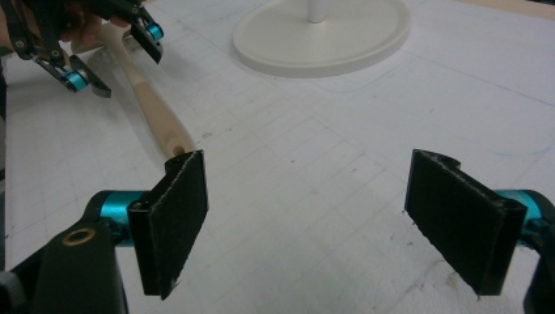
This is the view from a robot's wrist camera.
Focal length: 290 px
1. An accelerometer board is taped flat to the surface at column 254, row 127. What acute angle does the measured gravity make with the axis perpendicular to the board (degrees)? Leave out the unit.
0
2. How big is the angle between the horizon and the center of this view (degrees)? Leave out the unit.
47
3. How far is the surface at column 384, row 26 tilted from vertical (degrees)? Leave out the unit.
89
